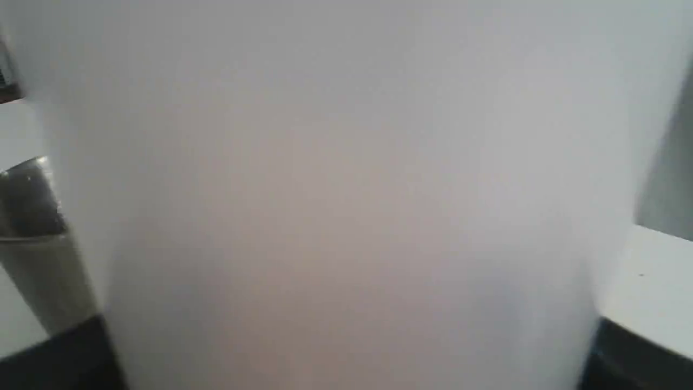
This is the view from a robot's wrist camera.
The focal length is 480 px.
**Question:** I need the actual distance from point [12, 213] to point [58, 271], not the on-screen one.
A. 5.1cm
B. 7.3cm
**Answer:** A.

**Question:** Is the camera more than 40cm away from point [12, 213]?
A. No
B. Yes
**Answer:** A.

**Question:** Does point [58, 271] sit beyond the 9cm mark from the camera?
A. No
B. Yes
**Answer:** B.

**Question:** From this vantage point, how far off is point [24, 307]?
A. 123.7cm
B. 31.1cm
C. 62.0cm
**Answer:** B.

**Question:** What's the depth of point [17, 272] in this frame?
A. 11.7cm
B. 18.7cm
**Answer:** B.

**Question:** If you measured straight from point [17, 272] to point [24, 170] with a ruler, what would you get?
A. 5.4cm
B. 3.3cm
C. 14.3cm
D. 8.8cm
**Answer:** A.

